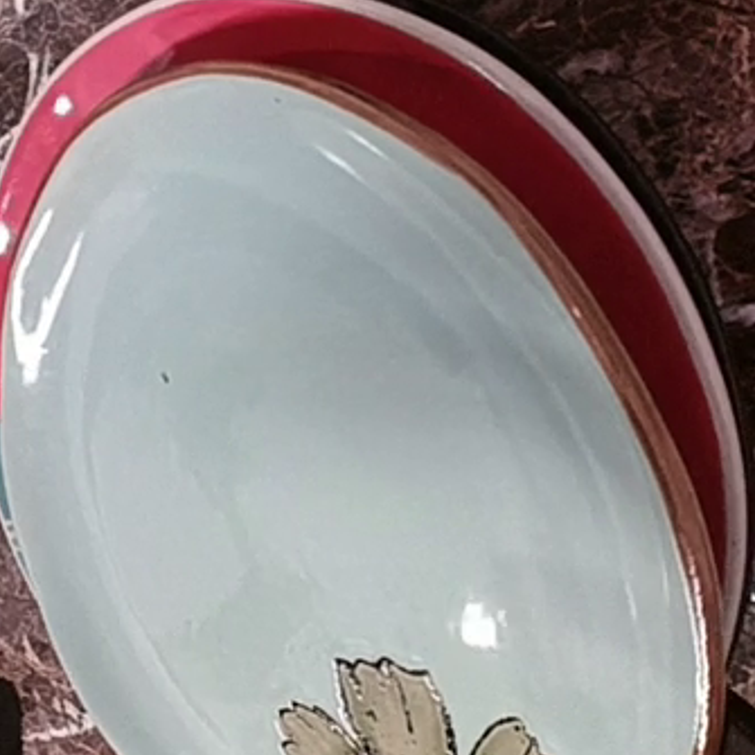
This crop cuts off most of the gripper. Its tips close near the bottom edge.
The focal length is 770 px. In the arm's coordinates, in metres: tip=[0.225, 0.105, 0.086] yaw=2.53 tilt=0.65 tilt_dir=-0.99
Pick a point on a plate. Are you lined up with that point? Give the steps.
Plate: pixel (368, 560)
Going straight down, the gripper lands at: (486, 614)
Error right in the image ≈ -0.028 m
Error up in the image ≈ 0.001 m
Image right, in the arm's axes = (cos(yaw), sin(yaw)) = (cos(2.53), sin(2.53)) = (-0.819, 0.574)
Image up, in the arm's axes = (-sin(yaw), cos(yaw)) = (-0.574, -0.819)
Move = error right * image right + error up * image up = -0.028 * (-0.819, 0.574) + 0.001 * (-0.574, -0.819) = (0.022, -0.017) m
New position = tip + move = (0.225, 0.105) + (0.022, -0.017) = (0.247, 0.088) m
Length of the move = sqrt(0.022^2 + (-0.017)^2) = 0.028 m
Lined up (within 0.02 m)? 0.028 >= 0.02, so no
